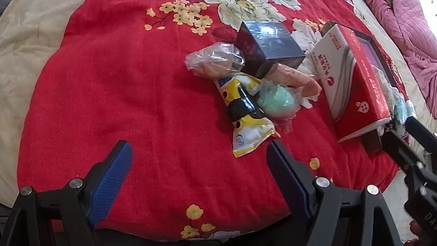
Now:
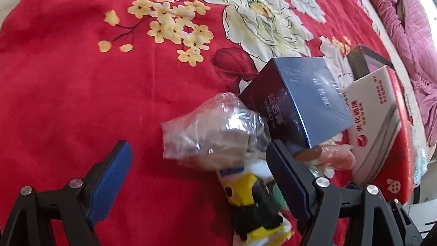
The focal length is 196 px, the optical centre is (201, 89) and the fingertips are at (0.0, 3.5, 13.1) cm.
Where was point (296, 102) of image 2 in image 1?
[258, 42]
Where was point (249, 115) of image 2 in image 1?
[231, 46]
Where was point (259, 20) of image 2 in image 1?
[242, 10]
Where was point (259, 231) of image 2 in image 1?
[248, 118]
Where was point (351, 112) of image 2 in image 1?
[319, 62]
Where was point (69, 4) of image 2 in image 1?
[121, 5]
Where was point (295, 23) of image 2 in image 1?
[271, 11]
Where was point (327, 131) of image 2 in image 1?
[280, 54]
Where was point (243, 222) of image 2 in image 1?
[236, 111]
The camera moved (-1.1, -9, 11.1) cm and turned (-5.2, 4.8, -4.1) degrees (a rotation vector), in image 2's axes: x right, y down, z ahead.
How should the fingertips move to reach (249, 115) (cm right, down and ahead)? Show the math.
Same point in image 1: (231, 46)
Lens distortion: small
With the camera's turn undone = (231, 46) rotated by (5.2, -4.8, 4.1) degrees = (219, 29)
Shift in y = 29 - 115 = -86 px
Pixels from centre = 29 - 89 = -60 px
Depth = (focal length · move down - pixels from centre · move ahead) / shift = (196 · (-9) - (-60) · 11.1) / (-86) = (-1764 - (-666)) / (-86) = -1098 / (-86) = 12.8 cm
Right of the camera ≈ 3.3 cm
Down from the camera ≈ 1.7 cm
Offset = (right, down, depth) - fingertips = (3.3, 1.7, 12.8) - (0.0, 3.5, 13.1) = (3.3, -1.8, -0.3) cm
If I closed now, would that point be between the fingertips? maybe
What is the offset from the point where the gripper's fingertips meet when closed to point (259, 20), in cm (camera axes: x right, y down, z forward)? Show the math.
Same point in image 1: (242, 10)
Lens distortion: too large to triangulate
Depth ≈ 22.9 cm
Right of the camera ≈ 7.4 cm
Down from the camera ≈ -8.6 cm
Offset = (right, down, depth) - fingertips = (7.4, -8.6, 22.9) - (0.0, 3.5, 13.1) = (7.4, -12.1, 9.8) cm
If I closed now, would that point be between the fingertips? no
